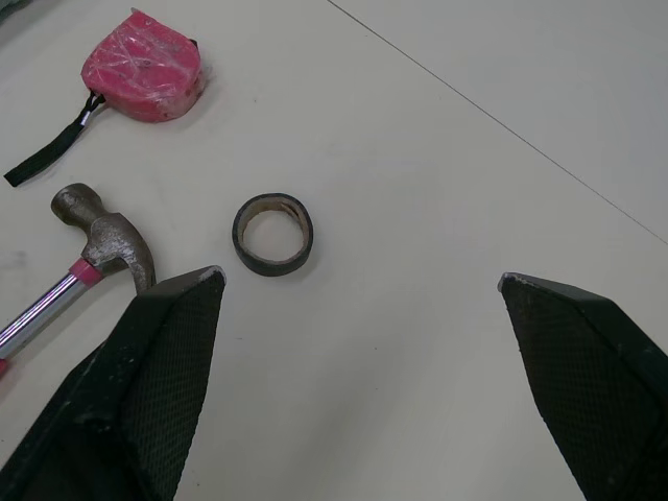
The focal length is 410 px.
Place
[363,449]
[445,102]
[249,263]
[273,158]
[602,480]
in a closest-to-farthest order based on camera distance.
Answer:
[602,480], [363,449], [249,263], [273,158], [445,102]

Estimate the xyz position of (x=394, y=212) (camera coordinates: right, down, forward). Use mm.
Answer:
(33, -23, 228)

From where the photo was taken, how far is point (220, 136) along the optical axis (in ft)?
0.75

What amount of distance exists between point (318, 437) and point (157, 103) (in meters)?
0.19

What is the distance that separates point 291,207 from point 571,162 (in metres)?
0.19

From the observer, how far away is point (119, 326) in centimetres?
6.5

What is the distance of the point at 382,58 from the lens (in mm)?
270

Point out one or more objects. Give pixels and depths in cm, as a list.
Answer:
- tape roll (271, 233): 21.3 cm

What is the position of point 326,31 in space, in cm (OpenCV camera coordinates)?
(-0.6, -14.9, 27.0)

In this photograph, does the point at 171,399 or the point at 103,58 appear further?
the point at 103,58

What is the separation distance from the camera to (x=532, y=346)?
88 millimetres

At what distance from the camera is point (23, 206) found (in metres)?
0.20

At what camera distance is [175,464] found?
0.07m

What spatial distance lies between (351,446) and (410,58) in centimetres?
24.3

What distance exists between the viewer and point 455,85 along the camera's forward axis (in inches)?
10.69

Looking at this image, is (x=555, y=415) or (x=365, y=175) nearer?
(x=555, y=415)

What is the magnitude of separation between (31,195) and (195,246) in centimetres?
8.7

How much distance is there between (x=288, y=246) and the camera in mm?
211
